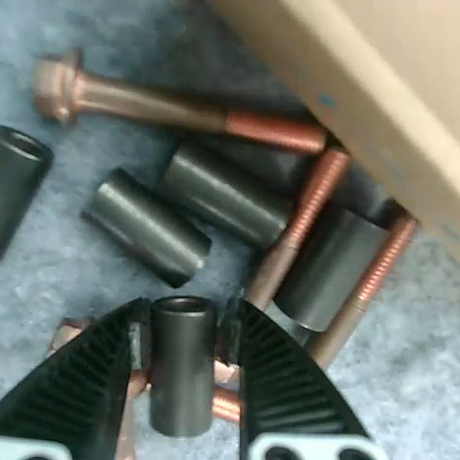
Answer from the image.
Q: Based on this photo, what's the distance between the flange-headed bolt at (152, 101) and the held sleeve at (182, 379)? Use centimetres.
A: approx. 7.1cm
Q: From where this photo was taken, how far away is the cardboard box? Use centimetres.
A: approx. 6.7cm
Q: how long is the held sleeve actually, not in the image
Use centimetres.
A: approx. 3.6cm
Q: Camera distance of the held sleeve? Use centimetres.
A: approx. 11.2cm
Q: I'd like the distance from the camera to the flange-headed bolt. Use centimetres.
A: approx. 10.7cm
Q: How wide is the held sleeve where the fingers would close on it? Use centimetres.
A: approx. 1.6cm
